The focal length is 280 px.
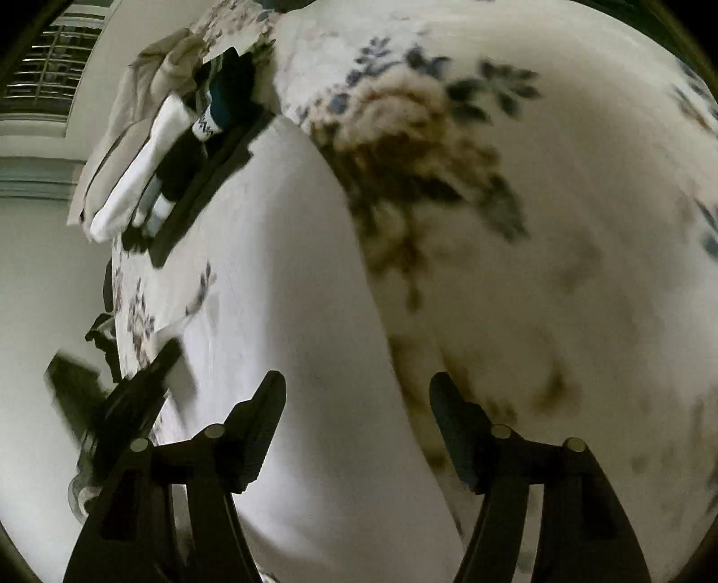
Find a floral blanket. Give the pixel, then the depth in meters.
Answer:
(561, 224), 0.124 meters

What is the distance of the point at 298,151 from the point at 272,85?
128 millimetres

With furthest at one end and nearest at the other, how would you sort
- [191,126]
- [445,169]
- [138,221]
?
[138,221] → [191,126] → [445,169]

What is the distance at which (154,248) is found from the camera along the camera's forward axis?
35.8cm

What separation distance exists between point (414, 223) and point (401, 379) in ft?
0.342

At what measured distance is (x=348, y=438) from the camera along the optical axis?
192 mm

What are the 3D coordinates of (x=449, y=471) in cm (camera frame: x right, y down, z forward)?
(6.6, 11.1, 15.9)

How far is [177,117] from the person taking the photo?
0.191 meters

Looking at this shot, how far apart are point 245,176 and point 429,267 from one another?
0.214m

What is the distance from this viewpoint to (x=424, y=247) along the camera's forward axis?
17.4 cm

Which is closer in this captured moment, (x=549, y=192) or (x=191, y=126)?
(x=549, y=192)

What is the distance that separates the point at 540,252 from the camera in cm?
13.3

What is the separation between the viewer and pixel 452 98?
150 mm

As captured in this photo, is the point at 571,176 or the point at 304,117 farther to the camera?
the point at 304,117

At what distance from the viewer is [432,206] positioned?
0.554 feet

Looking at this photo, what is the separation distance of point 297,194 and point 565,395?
247 millimetres

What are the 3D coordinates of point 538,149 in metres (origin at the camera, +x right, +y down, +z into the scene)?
(0.116, -0.099, 0.125)

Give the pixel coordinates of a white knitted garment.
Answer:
(287, 314)

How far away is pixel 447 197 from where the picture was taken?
16.3cm
